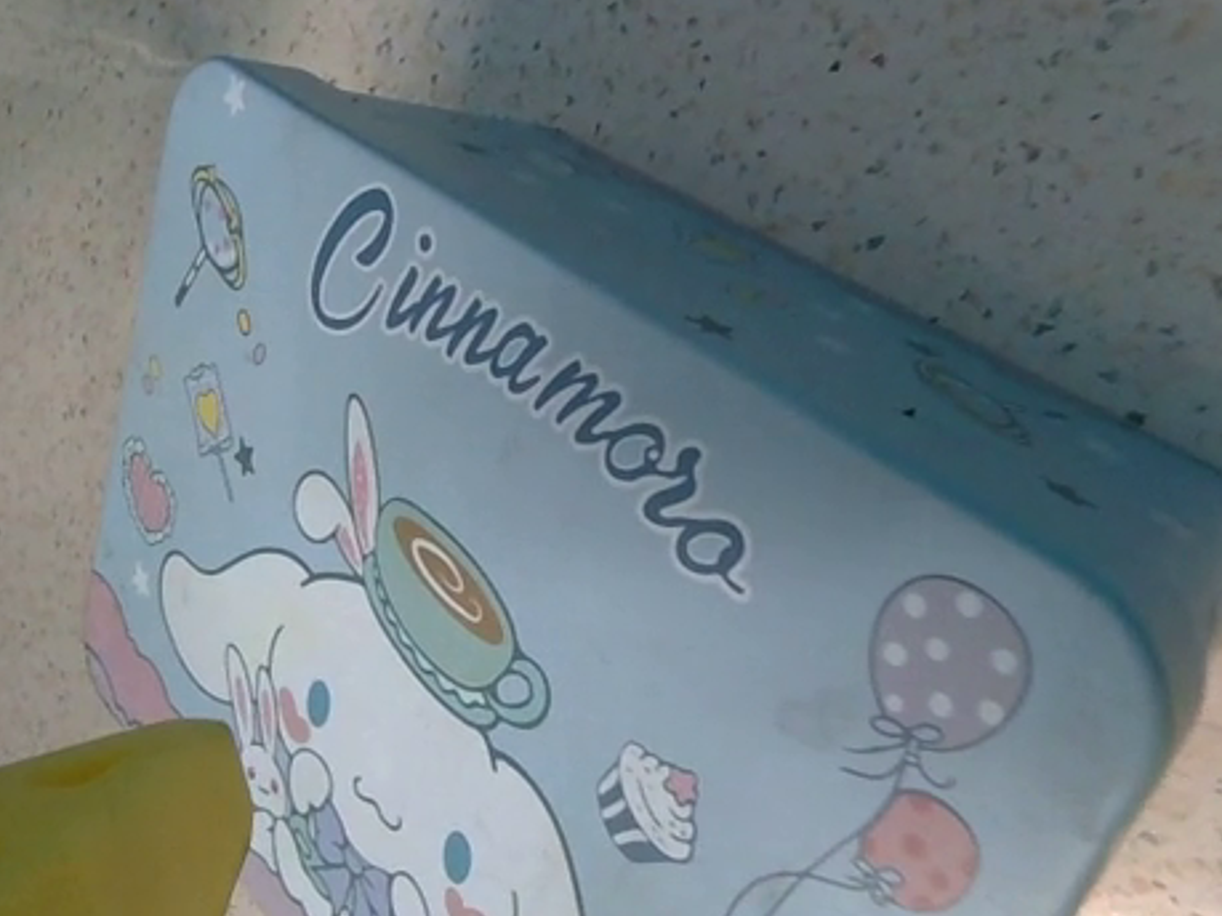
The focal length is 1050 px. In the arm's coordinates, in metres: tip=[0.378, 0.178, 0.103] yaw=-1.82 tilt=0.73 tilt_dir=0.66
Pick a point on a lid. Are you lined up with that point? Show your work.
Lid: at (669, 536)
Spot straight below the gripper: (827, 718)
Error right in the picture ≈ -0.020 m
Error up in the picture ≈ 0.017 m
Picture right, in the arm's axes = (cos(yaw), sin(yaw)) = (cos(-1.82), sin(-1.82)) = (-0.247, -0.969)
Picture up, in the arm's axes = (-sin(yaw), cos(yaw)) = (0.969, -0.247)
Move = error right × picture right + error up × picture up = -0.020 × (-0.247, -0.969) + 0.017 × (0.969, -0.247) = (0.021, 0.015) m
Goal = tip + move = (0.378, 0.178) + (0.021, 0.015) = (0.399, 0.193) m
Length of the move = √(0.021² + 0.015²) = 0.026 m
Lined up (within 0.02 m)? 0.026 ≥ 0.02, so no
